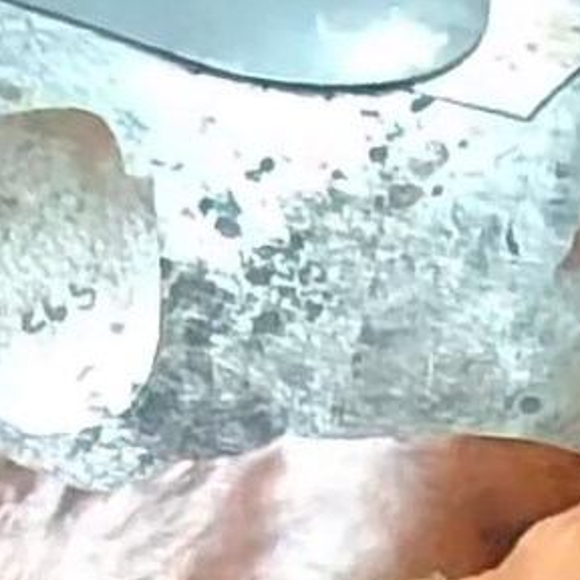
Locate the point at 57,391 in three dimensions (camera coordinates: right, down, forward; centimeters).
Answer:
(-8.9, 3.9, 50.3)

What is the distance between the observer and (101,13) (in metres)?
0.611

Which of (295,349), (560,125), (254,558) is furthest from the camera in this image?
(560,125)

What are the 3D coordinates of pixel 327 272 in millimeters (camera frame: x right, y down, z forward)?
(15, -7, 527)

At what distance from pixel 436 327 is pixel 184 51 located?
0.609ft

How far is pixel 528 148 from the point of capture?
555 millimetres

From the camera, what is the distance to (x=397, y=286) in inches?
20.48

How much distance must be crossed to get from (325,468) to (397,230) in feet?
0.374

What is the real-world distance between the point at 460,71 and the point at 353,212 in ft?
0.301

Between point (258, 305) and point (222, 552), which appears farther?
point (258, 305)

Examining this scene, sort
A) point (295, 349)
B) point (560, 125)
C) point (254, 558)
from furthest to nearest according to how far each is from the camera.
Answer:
point (560, 125) → point (295, 349) → point (254, 558)

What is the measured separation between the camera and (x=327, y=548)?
45.6cm

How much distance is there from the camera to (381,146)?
561 millimetres

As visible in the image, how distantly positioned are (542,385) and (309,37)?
207 millimetres

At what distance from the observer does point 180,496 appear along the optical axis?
1.544ft

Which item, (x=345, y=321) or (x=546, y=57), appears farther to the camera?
(x=546, y=57)

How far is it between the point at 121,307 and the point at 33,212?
62 mm

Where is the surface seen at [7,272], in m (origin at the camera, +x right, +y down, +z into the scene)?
(-0.114, -0.007, 0.534)

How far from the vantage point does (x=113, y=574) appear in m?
0.459

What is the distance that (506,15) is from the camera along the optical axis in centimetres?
59.7

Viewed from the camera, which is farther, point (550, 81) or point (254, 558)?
point (550, 81)

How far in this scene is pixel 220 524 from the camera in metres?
0.463

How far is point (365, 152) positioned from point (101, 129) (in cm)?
11.7
